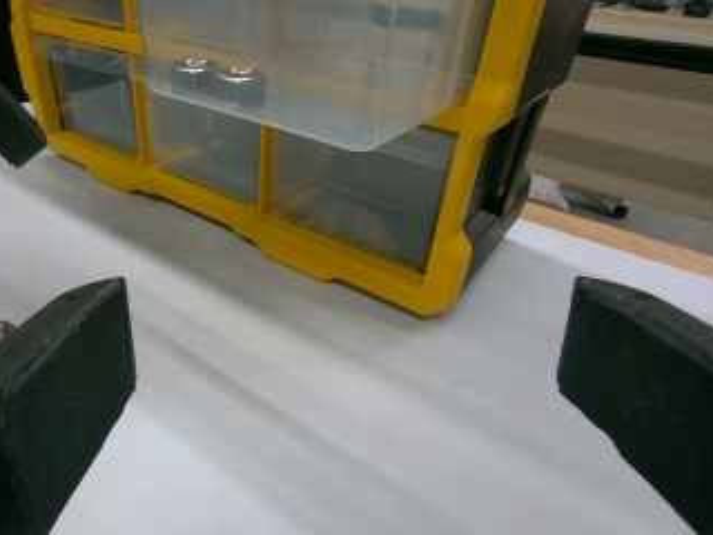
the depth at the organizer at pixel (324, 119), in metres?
0.167m from the camera.

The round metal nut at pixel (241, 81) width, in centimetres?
Somewhere near 1.4cm.

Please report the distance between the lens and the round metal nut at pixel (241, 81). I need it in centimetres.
About 18.3cm from the camera.

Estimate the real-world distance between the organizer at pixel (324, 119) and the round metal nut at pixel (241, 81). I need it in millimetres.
Just about 40mm.

